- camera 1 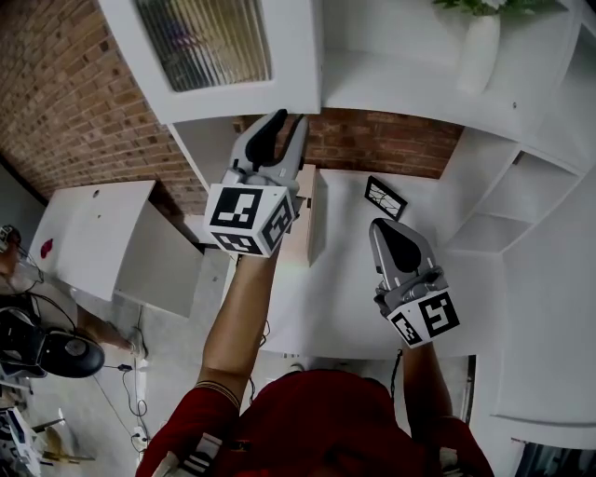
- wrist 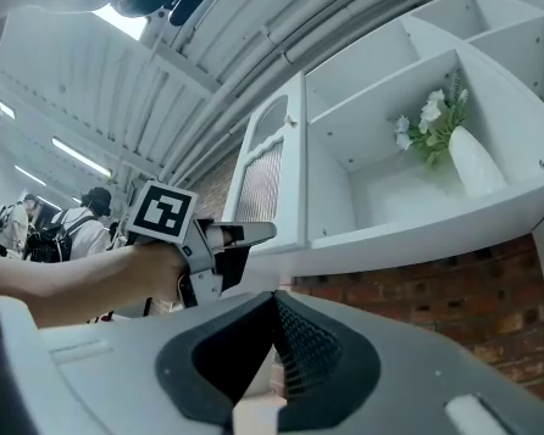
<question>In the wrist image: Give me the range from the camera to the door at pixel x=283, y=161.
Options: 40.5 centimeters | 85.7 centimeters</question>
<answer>40.5 centimeters</answer>
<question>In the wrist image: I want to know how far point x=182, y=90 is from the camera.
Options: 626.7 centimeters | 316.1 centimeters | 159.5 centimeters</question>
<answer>159.5 centimeters</answer>
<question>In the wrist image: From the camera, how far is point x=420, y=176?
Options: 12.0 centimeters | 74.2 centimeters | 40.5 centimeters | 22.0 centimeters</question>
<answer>40.5 centimeters</answer>
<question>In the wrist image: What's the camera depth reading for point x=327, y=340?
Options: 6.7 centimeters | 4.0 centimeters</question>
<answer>6.7 centimeters</answer>
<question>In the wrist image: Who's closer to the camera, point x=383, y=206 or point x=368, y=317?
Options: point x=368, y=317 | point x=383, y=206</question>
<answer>point x=368, y=317</answer>
